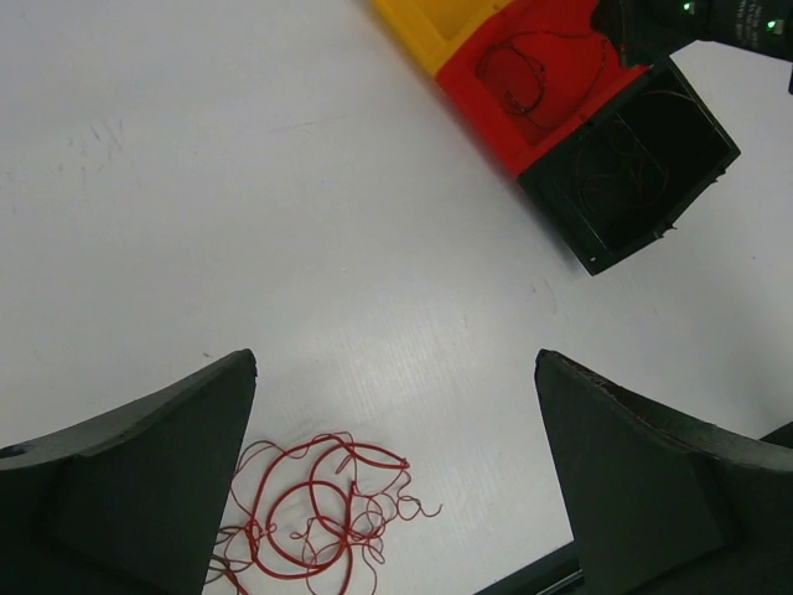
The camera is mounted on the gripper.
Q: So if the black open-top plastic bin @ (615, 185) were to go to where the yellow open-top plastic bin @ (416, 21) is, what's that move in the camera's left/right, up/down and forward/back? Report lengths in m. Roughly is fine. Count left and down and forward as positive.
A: (0.21, -0.13, -0.07)
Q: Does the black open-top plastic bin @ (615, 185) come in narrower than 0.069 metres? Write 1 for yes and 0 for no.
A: 0
